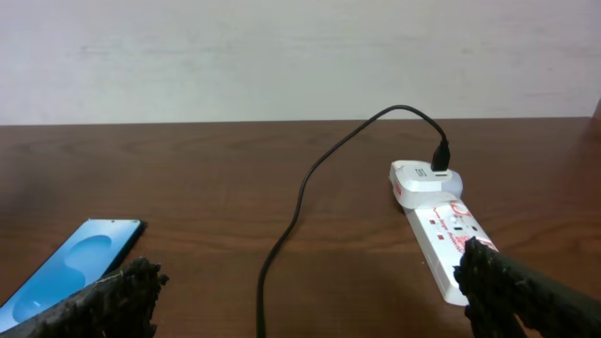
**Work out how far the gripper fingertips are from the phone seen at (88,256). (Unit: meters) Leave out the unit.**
0.306

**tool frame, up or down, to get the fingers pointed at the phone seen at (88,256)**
down

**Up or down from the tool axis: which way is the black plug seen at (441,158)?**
down

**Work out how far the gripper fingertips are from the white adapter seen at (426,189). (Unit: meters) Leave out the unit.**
0.265

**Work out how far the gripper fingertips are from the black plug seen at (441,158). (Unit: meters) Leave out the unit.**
0.286

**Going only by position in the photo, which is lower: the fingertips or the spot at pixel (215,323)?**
the spot at pixel (215,323)

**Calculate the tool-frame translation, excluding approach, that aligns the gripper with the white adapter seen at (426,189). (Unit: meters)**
0.135 right, 0.083 down

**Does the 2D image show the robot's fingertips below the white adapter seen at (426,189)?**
yes

